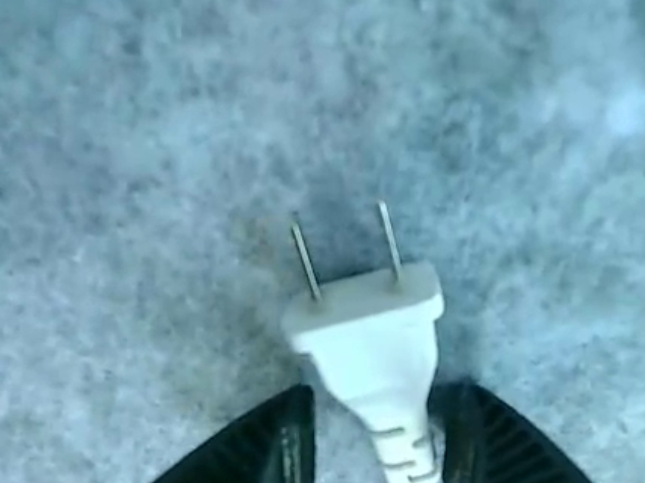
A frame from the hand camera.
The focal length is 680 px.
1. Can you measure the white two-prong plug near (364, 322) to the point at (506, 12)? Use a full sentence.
The straight-line distance between the white two-prong plug near (364, 322) and the point at (506, 12) is 5.0 centimetres.
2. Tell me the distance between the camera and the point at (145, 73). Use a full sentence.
The scene depth at the point at (145, 73) is 10.4 centimetres.
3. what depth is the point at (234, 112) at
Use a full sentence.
The scene depth at the point at (234, 112) is 10.6 centimetres.
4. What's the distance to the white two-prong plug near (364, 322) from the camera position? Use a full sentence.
The depth of the white two-prong plug near (364, 322) is 10.2 centimetres.
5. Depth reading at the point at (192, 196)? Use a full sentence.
The point at (192, 196) is at a depth of 11.1 centimetres.
